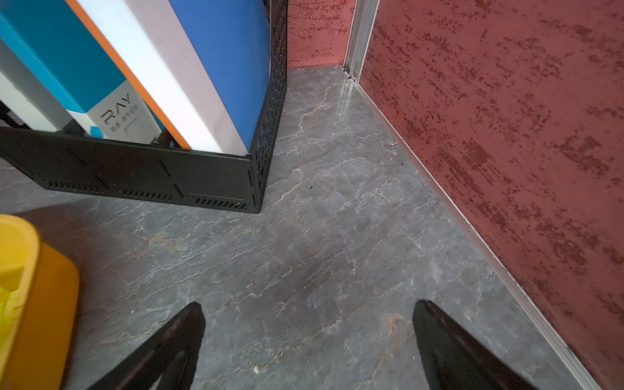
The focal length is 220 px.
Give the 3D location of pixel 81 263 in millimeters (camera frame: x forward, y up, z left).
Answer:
(216, -67, 224)

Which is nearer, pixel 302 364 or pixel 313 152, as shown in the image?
pixel 302 364

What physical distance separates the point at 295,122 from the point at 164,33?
23.1cm

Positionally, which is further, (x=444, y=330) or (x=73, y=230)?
(x=73, y=230)

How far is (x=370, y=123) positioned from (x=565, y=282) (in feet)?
1.006

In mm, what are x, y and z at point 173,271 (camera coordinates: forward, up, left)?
(220, -76, 135)

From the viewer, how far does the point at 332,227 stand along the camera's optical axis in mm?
265

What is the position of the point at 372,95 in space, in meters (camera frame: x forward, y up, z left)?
(0.502, 0.203, -0.148)

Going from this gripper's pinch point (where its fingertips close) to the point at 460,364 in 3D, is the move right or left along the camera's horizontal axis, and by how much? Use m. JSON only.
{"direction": "right", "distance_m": 0.046}

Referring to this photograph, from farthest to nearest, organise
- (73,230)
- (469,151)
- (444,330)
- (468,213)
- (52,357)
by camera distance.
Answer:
(468,213)
(469,151)
(73,230)
(52,357)
(444,330)

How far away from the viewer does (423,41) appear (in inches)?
13.93

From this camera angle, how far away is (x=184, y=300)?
0.207 meters

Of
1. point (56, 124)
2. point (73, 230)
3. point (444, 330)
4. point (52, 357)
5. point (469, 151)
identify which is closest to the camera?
point (444, 330)

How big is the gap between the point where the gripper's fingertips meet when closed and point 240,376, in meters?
0.138

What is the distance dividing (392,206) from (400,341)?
14.2cm

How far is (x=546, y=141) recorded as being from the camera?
9.39 inches

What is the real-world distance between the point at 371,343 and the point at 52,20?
1.141 feet

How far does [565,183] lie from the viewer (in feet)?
0.758

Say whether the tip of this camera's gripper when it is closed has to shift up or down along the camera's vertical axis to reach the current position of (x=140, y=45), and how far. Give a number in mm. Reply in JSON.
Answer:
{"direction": "up", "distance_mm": 136}

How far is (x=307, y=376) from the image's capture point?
0.605ft

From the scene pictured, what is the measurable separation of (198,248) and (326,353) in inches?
6.30

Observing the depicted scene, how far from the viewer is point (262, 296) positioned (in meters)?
0.215

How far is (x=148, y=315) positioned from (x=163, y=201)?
113 mm

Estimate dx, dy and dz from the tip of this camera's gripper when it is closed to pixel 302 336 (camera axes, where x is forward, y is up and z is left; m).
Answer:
(0.104, -0.073, 0.006)

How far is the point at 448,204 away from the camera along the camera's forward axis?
30.1 centimetres

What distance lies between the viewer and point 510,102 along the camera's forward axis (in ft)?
0.862

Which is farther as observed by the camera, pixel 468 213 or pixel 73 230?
pixel 468 213
